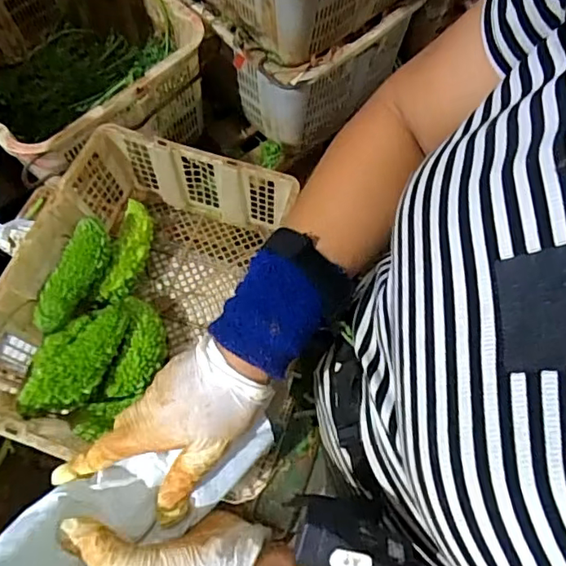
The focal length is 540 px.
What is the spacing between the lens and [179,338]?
0.910 metres

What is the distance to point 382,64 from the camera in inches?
50.06

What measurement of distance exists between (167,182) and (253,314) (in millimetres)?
631

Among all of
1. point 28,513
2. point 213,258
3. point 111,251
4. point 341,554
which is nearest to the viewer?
point 341,554

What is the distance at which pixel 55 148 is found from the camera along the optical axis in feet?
3.223

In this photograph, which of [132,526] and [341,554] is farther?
[132,526]

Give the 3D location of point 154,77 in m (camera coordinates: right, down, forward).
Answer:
(-0.254, -0.406, 1.026)

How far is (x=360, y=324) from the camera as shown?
16.32 inches

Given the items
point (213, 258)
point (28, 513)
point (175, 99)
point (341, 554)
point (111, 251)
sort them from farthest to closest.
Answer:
1. point (175, 99)
2. point (213, 258)
3. point (111, 251)
4. point (28, 513)
5. point (341, 554)

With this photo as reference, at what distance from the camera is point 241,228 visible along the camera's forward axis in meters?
0.976

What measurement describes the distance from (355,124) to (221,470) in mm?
272

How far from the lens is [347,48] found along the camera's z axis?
110.6 centimetres

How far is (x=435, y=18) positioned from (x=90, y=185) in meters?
0.984

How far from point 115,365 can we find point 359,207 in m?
0.565

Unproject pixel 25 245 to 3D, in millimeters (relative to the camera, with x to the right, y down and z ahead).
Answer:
(-374, -59, 792)

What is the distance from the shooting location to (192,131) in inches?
53.23

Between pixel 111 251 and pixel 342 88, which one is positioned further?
pixel 342 88

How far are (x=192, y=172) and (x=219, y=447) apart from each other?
1.970ft

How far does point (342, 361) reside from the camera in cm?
44.6

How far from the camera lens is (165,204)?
38.94 inches

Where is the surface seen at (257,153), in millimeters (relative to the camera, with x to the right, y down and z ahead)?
(-68, -346, 1398)

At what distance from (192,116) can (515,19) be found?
1.118 m

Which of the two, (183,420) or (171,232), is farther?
(171,232)
